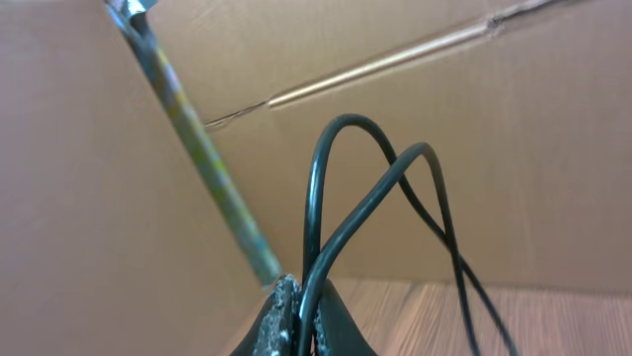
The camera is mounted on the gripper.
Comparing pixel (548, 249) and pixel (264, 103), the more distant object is pixel (264, 103).
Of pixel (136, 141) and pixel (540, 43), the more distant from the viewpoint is pixel (136, 141).
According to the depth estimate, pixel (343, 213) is 650 mm from the camera.
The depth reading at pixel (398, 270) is 664 mm.
